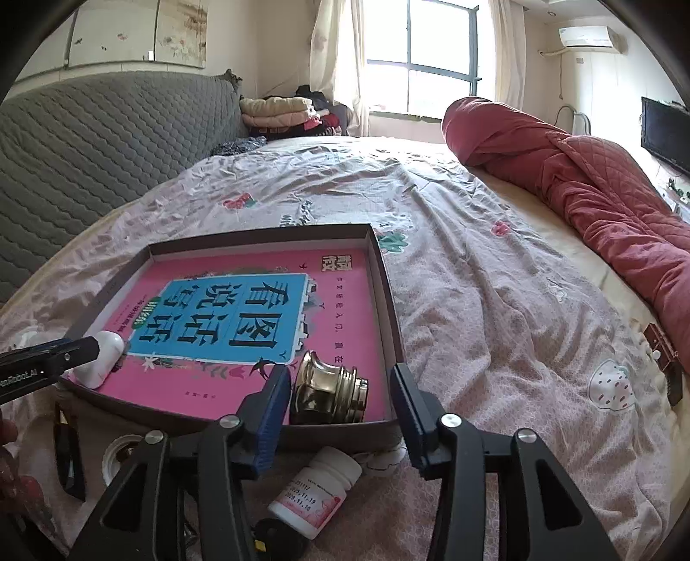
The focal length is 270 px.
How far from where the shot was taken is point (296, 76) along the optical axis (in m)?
1.88

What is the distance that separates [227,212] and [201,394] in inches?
14.95

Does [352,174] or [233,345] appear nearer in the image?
[233,345]

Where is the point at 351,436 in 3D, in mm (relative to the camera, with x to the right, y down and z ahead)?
(4, 63, 113)

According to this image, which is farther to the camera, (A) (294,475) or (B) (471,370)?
(B) (471,370)

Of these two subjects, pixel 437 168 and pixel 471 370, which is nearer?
pixel 471 370

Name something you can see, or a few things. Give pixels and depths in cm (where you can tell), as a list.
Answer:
- shallow brown tray (387, 294): 18.9 cm
- grey quilted headboard (86, 155)
- pink bedspread (496, 302): 21.8 cm
- white pill bottle (315, 492): 9.5 cm
- bright window (422, 55)
- rolled red quilt (603, 182)

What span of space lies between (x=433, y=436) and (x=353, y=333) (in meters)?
0.13

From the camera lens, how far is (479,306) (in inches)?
8.65

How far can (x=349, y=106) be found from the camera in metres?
2.06

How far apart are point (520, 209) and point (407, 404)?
0.62m

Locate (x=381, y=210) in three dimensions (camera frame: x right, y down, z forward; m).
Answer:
(0.066, -0.153, 0.421)

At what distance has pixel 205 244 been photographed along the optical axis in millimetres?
292

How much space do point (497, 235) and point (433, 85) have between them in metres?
3.46

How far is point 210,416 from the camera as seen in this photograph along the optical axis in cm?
13.9

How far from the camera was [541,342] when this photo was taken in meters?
0.18

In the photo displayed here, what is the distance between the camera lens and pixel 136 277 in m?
0.26

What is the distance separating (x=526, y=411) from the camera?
0.13 meters
